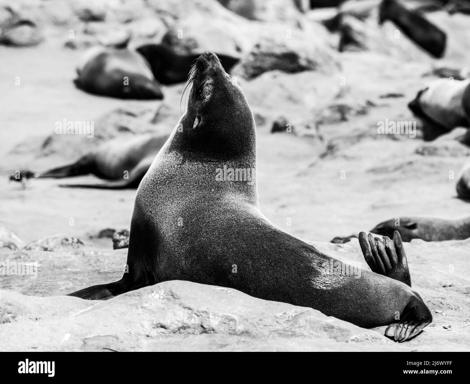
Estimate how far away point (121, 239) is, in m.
5.633
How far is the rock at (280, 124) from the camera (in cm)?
1076.6
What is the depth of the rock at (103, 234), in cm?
607.4
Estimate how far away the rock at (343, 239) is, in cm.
568.4
